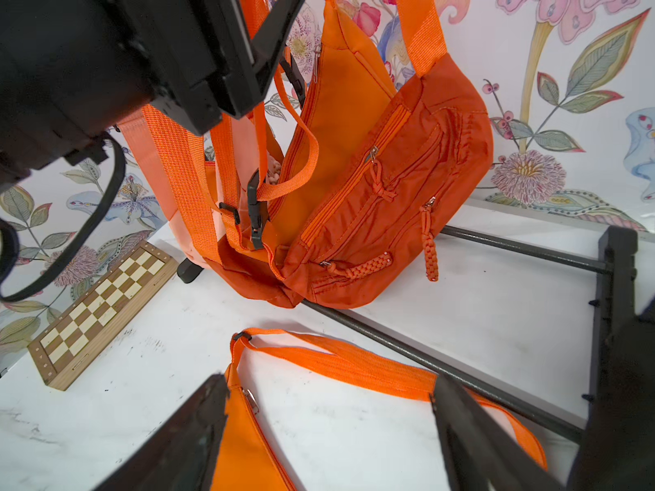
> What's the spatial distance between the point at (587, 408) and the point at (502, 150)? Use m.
0.314 m
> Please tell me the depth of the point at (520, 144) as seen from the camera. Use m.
0.391 m
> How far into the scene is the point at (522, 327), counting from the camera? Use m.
0.322 m
